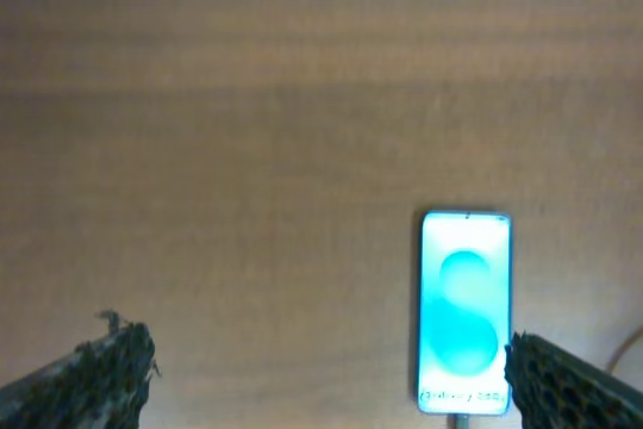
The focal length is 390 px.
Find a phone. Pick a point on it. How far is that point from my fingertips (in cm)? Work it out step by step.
Where the fingertips would meet: pixel (333, 352), depth: about 9.5 cm
Phone: pixel (464, 252), depth: about 31.6 cm
Forward = object depth - fingertip depth = 31.6 - 9.5 = 22.1 cm
Right of the fingertips: about 10.5 cm
Down from the fingertips: about -0.4 cm
Straight-line distance = sqrt(forward^2 + right^2 + down^2) = sqrt(22.1^2 + 10.5^2 + (-0.4)^2) = 24.5 cm
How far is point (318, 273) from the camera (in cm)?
32.0
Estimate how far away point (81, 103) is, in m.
0.324
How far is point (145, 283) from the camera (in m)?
0.314
